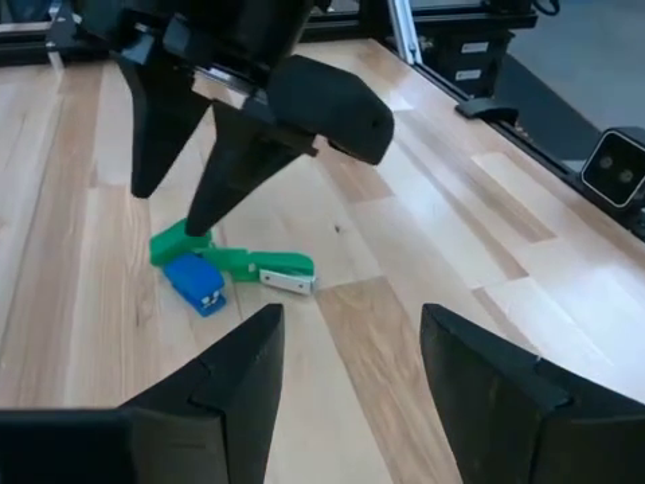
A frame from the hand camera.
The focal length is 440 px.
Input: Is the straight-line separation between the green stapler and the gripper's fingertips more than 0.063 m? Format: JSON
Output: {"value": true}
Input: Is the blue remover too far for the gripper's fingertips, given they can travel 0.31 m at most? Format: JSON
Output: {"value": false}
